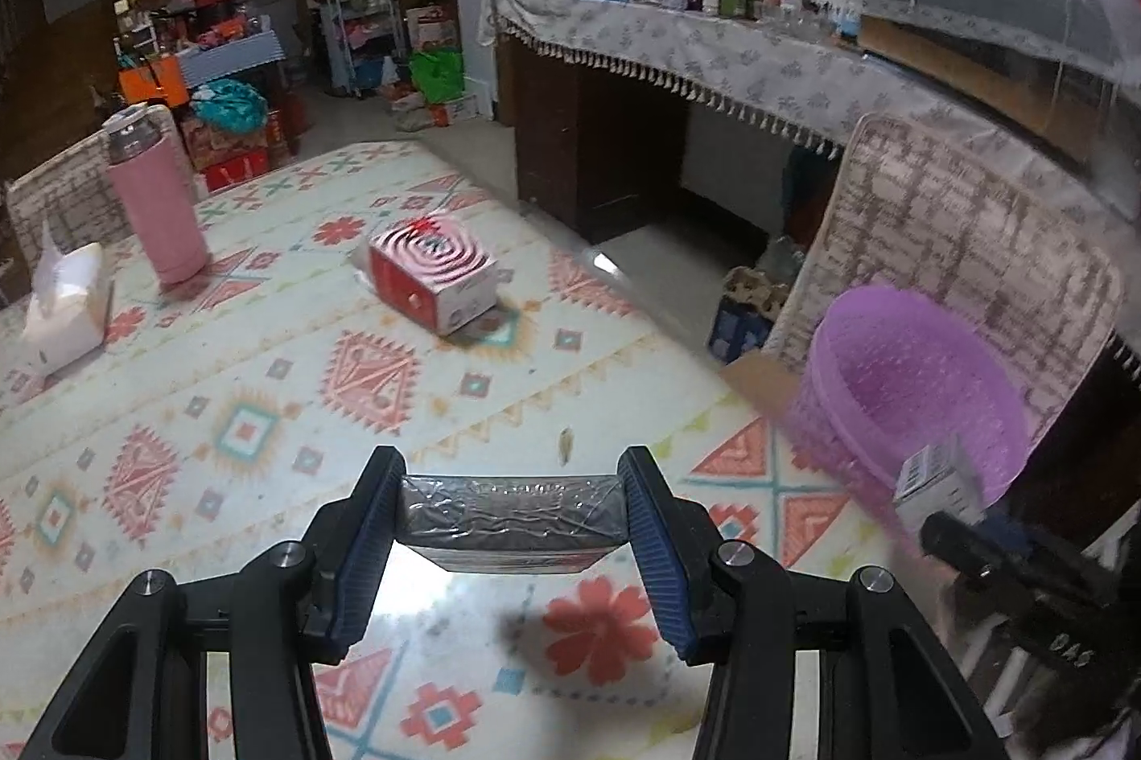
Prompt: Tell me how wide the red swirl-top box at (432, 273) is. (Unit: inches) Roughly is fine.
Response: 3 in

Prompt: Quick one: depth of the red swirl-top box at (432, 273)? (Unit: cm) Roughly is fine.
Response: 32 cm

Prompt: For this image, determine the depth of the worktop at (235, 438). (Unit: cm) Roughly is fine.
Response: 28 cm

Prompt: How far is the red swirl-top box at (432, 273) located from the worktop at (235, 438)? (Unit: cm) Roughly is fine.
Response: 17 cm

